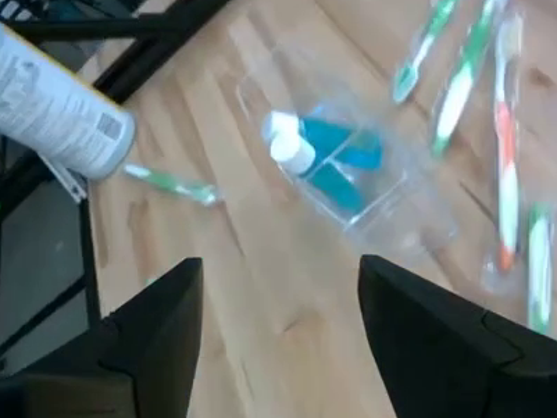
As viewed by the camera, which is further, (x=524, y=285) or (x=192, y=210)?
(x=192, y=210)

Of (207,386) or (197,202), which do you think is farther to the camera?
(197,202)

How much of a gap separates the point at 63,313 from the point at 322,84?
6.111ft

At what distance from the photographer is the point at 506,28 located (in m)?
0.341

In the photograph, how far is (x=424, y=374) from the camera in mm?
84

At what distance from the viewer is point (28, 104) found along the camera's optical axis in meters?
0.468

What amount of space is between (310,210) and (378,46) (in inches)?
6.37

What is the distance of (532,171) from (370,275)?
0.238 m

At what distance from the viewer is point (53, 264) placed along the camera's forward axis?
6.959ft

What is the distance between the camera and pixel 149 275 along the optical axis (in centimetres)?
45.8

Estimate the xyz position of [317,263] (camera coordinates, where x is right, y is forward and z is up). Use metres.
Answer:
(0.029, 0.359, -0.042)

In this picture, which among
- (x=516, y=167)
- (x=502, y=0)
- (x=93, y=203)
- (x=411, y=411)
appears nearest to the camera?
(x=411, y=411)

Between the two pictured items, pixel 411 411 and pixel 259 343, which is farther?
pixel 259 343

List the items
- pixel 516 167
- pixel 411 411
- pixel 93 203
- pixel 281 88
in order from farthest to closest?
1. pixel 93 203
2. pixel 281 88
3. pixel 516 167
4. pixel 411 411

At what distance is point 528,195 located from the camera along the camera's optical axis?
0.968 feet

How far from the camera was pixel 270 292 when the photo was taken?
14.63 inches

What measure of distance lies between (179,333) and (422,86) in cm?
33.9

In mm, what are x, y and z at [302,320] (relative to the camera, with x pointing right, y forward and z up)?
(17, 346, -84)

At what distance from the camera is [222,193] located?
17.54 inches

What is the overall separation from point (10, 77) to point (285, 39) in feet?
0.956

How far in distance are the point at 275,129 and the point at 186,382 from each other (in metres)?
0.232

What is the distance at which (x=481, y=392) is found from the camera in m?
0.068

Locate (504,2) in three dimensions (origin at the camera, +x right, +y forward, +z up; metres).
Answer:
(0.172, 0.356, 0.158)
